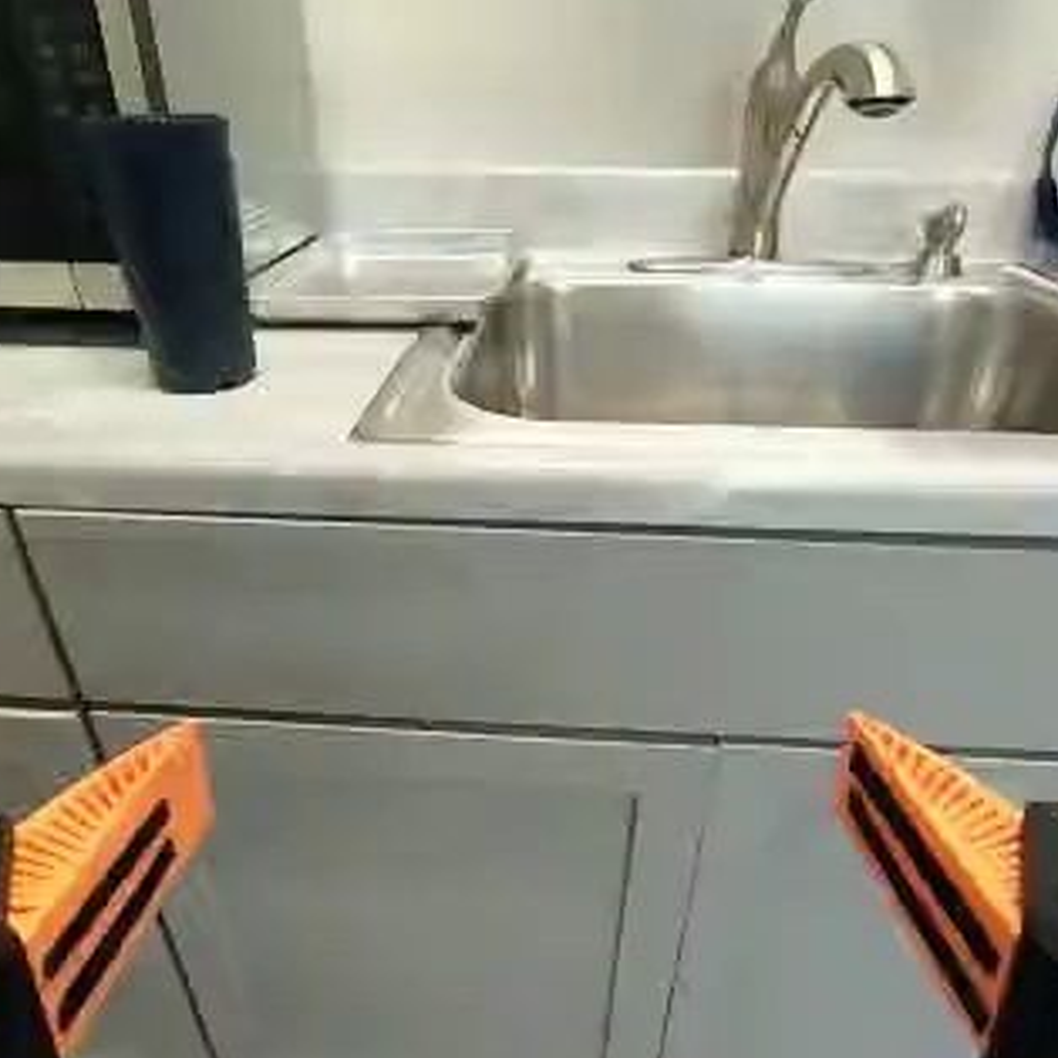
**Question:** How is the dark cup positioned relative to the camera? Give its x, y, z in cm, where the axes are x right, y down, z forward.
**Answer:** -21.3, -24.2, 48.0

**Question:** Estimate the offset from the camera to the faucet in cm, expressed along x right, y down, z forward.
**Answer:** 26.7, -46.4, 77.6

